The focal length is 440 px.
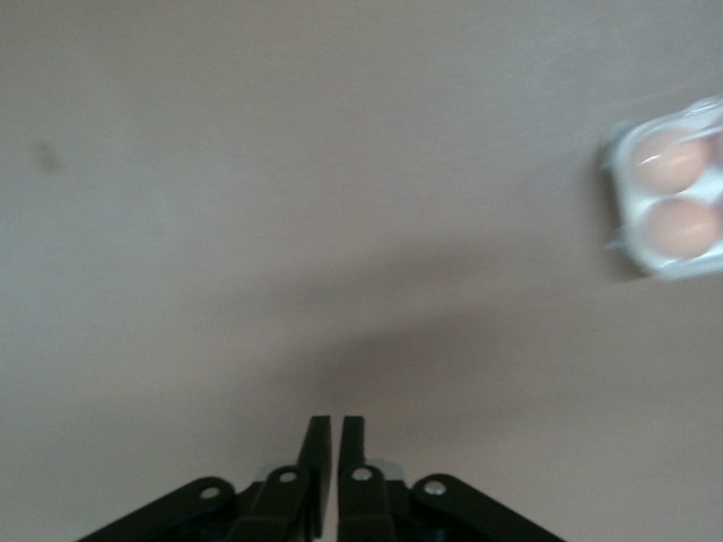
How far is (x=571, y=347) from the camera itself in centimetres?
34.7

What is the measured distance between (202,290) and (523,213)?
29.3 cm

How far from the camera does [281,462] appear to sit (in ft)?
1.438

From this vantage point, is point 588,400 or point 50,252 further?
point 50,252

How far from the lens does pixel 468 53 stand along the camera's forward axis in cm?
31.6

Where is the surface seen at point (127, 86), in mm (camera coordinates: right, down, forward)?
(-210, -168, 383)

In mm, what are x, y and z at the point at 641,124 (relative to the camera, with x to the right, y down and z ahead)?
(192, -105, 301)

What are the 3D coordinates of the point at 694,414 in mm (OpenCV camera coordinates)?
(256, 108, 337)

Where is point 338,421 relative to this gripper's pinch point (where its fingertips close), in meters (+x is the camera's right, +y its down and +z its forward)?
(-0.015, 0.076, 0.249)

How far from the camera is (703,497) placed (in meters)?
0.350

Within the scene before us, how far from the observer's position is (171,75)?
371 mm

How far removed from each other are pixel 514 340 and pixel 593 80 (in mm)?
200

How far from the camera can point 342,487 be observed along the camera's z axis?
0.114 meters

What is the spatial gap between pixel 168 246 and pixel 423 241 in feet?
0.784

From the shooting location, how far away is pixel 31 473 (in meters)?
0.530

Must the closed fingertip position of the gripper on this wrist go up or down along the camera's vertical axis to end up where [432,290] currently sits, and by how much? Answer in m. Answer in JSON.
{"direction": "up", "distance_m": 0.050}

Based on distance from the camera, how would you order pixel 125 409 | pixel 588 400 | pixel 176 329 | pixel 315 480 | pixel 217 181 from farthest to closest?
pixel 125 409 → pixel 176 329 → pixel 217 181 → pixel 588 400 → pixel 315 480

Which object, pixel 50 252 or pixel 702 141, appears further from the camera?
pixel 50 252

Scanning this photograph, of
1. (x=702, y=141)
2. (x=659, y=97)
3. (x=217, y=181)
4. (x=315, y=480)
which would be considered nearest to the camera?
(x=315, y=480)

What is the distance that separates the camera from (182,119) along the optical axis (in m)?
0.379

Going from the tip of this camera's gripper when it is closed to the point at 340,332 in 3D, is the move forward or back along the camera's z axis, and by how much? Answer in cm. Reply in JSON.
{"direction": "forward", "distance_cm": 22.7}

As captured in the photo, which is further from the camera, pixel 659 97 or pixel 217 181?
pixel 217 181

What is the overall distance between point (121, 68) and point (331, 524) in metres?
0.440

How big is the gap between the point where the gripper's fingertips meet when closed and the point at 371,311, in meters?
0.218

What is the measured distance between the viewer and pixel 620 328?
1.100ft

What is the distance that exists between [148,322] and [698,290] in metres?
0.478

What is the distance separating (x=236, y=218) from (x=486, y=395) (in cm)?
26.7
